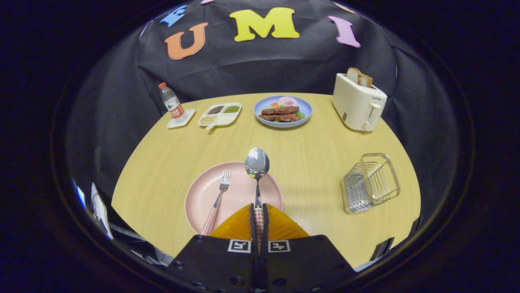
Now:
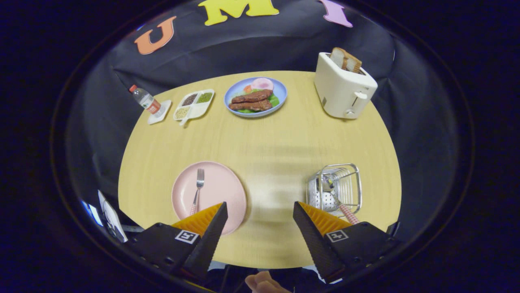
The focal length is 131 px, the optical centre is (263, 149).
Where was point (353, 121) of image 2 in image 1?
[370, 134]
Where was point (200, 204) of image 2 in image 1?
[222, 208]
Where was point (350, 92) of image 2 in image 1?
[367, 104]
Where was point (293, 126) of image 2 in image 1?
[320, 137]
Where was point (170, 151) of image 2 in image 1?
[190, 153]
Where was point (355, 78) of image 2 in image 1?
[369, 91]
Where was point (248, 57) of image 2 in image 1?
[271, 79]
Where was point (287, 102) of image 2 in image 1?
[311, 117]
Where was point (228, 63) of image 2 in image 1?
[253, 83]
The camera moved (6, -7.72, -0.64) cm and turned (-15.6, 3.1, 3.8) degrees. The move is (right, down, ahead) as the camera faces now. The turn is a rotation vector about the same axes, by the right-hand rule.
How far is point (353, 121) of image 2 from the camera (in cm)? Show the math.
Same point in image 1: (370, 134)
Lens distortion: too large to triangulate
Depth by eye ≈ 34.3 cm
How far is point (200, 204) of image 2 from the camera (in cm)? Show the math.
Same point in image 1: (222, 208)
Lens distortion: too large to triangulate
Depth by eye ≈ 27.8 cm
